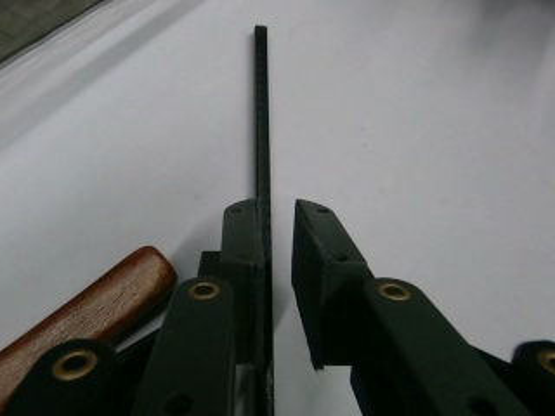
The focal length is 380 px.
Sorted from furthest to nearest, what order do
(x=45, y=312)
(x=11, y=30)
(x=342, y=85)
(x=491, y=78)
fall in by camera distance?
(x=491, y=78) > (x=342, y=85) > (x=11, y=30) > (x=45, y=312)

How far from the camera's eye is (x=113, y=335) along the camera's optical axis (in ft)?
0.32

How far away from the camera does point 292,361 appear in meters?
0.11

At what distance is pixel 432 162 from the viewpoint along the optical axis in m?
0.16

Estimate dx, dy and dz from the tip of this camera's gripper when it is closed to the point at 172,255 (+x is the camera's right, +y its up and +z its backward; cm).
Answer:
(-3.2, -0.7, -0.3)

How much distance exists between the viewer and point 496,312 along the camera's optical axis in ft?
0.43

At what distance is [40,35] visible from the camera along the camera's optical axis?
0.472 ft

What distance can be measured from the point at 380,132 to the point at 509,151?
2.37 inches

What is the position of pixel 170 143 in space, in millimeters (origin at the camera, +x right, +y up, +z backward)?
(-40, 24, -139)

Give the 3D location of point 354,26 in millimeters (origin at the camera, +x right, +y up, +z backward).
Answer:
(40, 96, -203)

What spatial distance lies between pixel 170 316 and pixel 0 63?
136 mm

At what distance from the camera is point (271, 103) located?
0.16m

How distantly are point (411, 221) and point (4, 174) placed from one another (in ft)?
0.47

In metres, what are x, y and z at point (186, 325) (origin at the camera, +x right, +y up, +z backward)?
(-0.015, -0.019, -0.059)

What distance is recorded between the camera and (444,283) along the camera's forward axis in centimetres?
13.4

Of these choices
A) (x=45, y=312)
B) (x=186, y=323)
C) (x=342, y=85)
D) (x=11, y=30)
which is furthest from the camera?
(x=342, y=85)

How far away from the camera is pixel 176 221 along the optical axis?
12.3 centimetres

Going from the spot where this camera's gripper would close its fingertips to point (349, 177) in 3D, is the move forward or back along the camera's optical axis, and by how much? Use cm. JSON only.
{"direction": "forward", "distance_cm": 3.5}

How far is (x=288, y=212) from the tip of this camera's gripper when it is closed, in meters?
0.02

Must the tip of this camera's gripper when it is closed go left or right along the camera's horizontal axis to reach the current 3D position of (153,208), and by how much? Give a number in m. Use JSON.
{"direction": "left", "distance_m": 0.041}

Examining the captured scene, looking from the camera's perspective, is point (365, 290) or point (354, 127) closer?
point (365, 290)

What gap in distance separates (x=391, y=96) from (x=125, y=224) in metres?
0.13

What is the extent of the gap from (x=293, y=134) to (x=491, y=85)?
116mm

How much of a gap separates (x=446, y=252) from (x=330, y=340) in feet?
0.26

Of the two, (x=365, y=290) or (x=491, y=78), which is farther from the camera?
(x=491, y=78)

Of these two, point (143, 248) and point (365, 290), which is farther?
point (143, 248)

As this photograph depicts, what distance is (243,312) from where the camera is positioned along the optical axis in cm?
7.5
